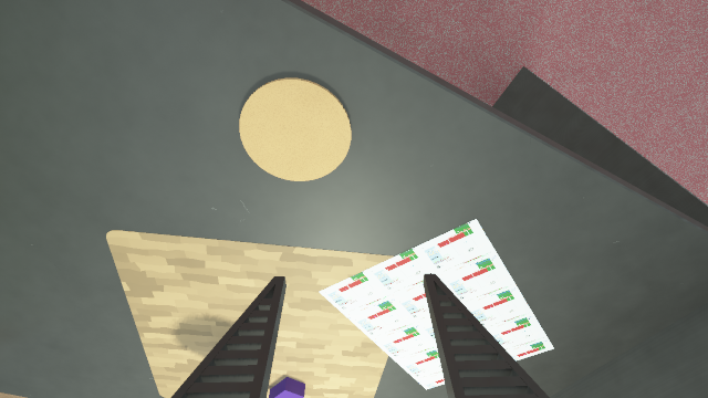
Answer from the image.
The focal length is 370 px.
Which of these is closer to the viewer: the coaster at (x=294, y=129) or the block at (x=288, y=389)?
That's the coaster.

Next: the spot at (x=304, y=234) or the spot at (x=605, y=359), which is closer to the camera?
The spot at (x=304, y=234) is the nearer one.

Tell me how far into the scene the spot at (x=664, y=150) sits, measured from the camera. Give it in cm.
The camera is 125.5 centimetres from the spot at (x=664, y=150).

